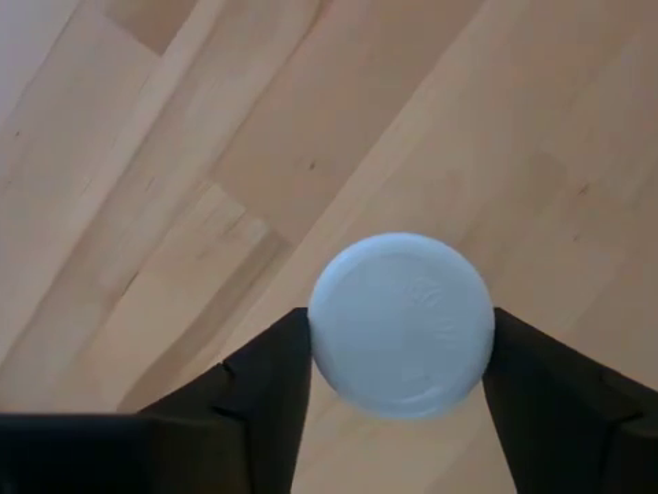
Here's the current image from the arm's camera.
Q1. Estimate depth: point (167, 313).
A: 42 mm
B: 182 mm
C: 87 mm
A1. B: 182 mm

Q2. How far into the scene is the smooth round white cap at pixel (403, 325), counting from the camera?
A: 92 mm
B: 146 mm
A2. A: 92 mm

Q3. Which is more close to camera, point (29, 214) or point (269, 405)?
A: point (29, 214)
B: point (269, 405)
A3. B: point (269, 405)

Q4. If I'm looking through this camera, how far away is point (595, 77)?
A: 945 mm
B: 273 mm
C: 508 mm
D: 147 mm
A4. D: 147 mm

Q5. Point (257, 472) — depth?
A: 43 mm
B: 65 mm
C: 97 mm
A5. B: 65 mm

